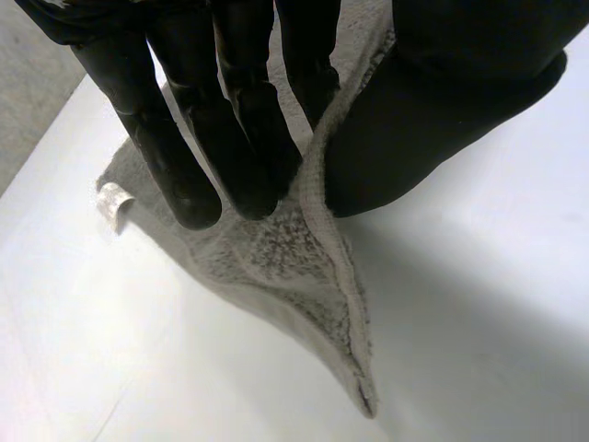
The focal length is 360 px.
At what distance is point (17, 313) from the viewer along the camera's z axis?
1.345 feet

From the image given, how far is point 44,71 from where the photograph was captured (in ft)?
1.934

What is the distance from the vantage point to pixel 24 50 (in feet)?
1.852

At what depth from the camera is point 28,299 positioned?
41.1 centimetres

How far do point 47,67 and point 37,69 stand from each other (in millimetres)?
15

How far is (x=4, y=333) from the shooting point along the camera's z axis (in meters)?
0.405

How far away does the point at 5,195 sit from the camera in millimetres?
597

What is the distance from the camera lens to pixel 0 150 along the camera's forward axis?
1.935ft

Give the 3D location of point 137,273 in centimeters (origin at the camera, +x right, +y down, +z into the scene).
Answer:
(-14.2, 4.4, 32.4)

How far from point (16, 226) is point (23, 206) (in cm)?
3.3

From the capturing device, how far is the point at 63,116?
607 millimetres

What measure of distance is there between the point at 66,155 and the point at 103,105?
0.303ft

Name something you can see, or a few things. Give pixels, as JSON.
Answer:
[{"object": "label", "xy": [112, 203]}]

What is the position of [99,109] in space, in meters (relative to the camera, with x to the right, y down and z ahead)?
(-0.297, -0.175, 0.544)
